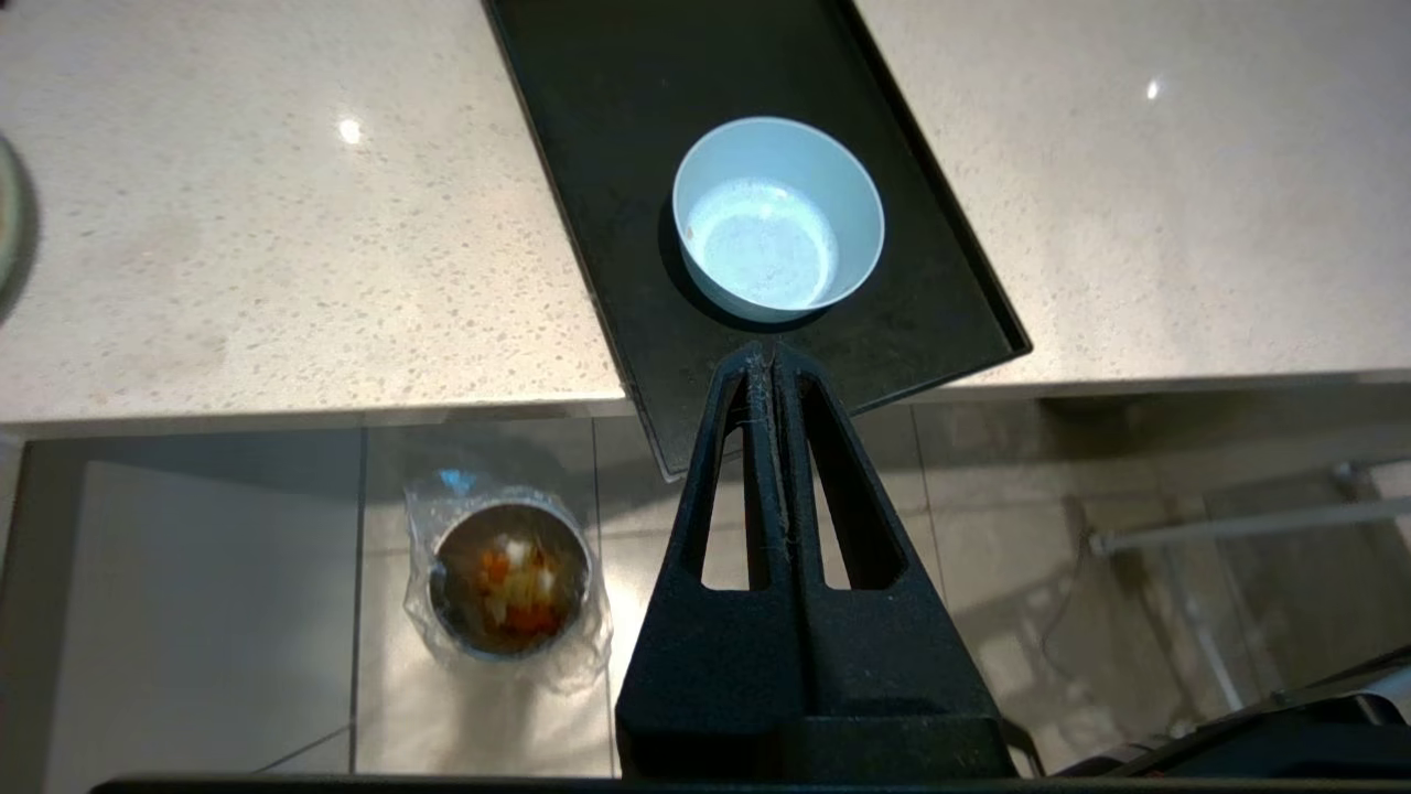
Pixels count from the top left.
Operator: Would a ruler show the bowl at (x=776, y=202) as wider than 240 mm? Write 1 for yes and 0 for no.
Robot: 0
